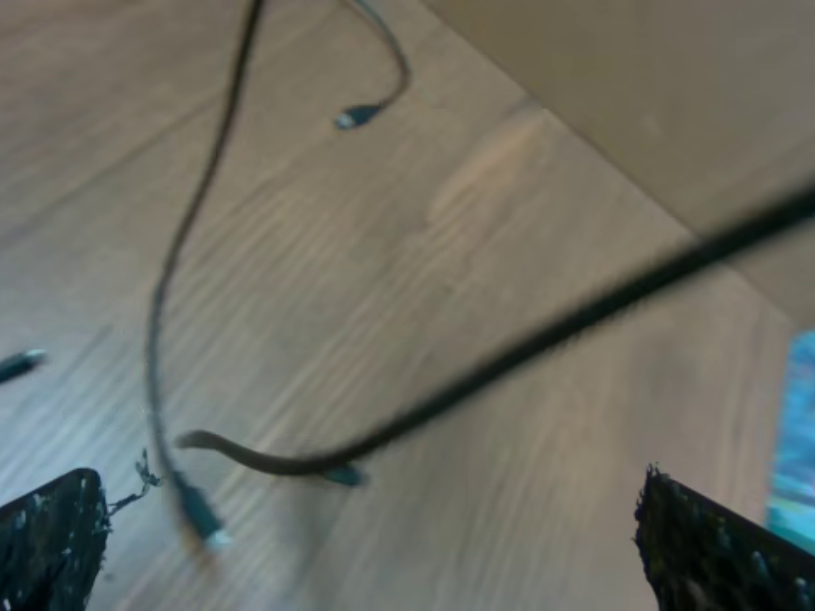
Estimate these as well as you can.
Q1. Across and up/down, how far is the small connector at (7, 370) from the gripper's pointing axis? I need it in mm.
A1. 223 millimeters left; 106 millimeters down.

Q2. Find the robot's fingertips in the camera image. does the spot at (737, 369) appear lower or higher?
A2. Higher.

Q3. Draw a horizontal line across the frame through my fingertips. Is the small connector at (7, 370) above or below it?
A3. Above.

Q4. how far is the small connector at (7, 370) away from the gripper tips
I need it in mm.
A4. Approx. 321 millimeters.

